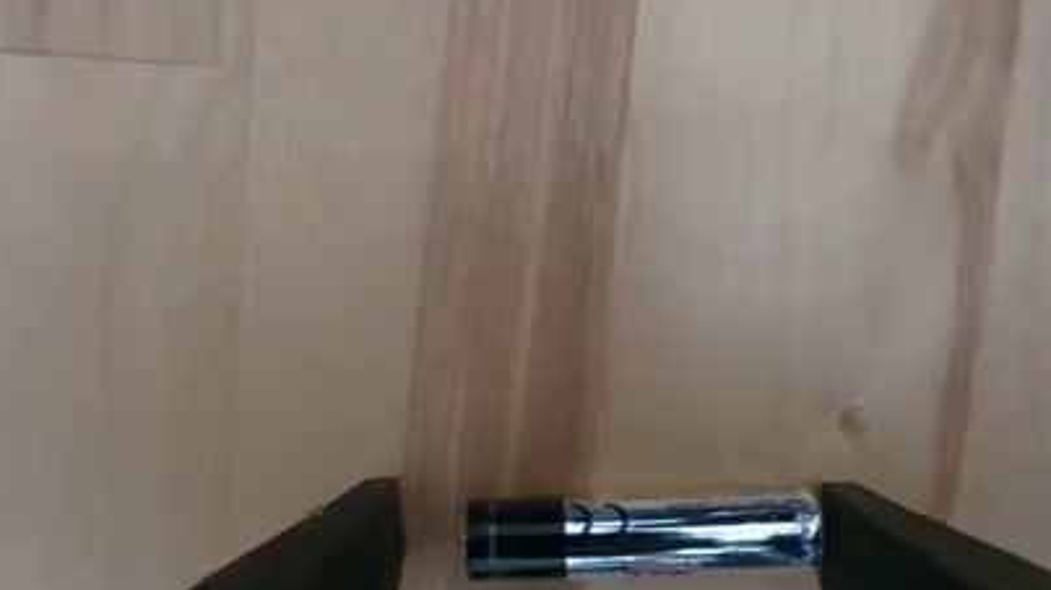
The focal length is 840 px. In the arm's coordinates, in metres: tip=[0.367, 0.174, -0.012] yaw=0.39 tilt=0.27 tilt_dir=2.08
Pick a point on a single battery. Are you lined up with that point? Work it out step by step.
Single battery: pixel (641, 536)
Where the gripper would land: (619, 506)
Offset right in the image: about 0.003 m
Offset up in the image: about -0.001 m
Image right, in the arm's axes = (cos(yaw), sin(yaw)) = (cos(0.39), sin(0.39)) = (0.925, 0.380)
Image up, in the arm's axes = (-sin(yaw), cos(yaw)) = (-0.380, 0.925)
Move = offset right * image right + offset up * image up = 0.003 * (0.925, 0.380) + (-0.001) * (-0.380, 0.925) = (0.003, 0.000) m
New position = tip + move = (0.367, 0.174) + (0.003, 0.000) = (0.370, 0.174) m
Distance to move = sqrt(0.003^2 + 0.000^2) = 0.003 m
Lined up (within 0.02 m)? 0.003 < 0.02, so yes
